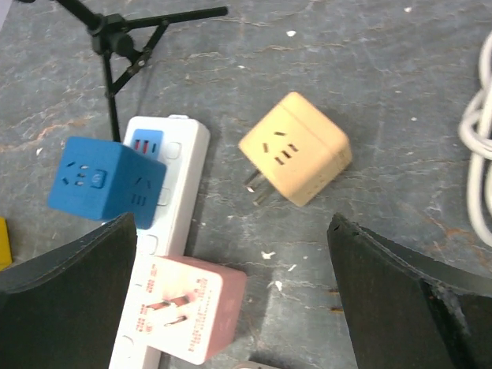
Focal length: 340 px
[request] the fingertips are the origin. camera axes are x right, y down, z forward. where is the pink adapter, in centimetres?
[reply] (-2.6, 5.7, 8.1)
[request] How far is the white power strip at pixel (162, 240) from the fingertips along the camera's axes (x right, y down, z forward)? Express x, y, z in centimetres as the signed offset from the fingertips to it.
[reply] (-5.9, 3.3, 13.3)
